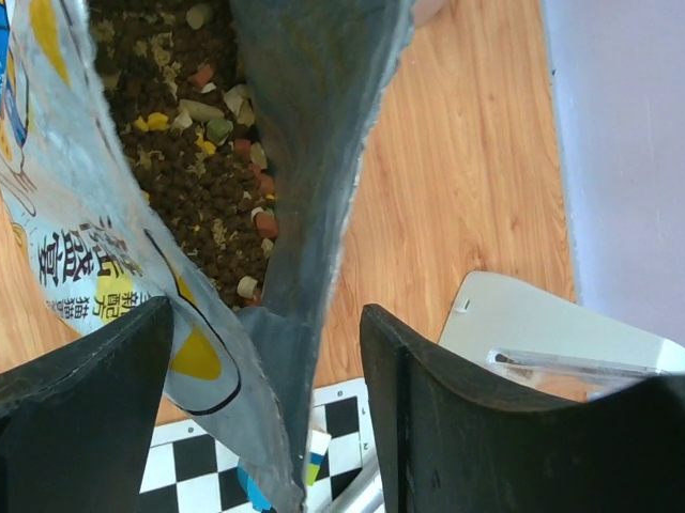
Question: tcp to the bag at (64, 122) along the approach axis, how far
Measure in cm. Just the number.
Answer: 2.9

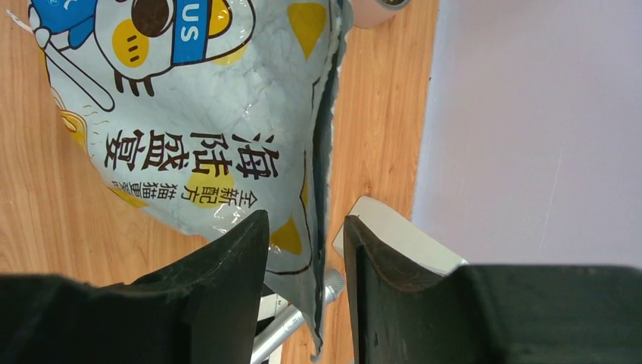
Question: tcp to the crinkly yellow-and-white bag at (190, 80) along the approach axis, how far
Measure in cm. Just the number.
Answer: 5.7

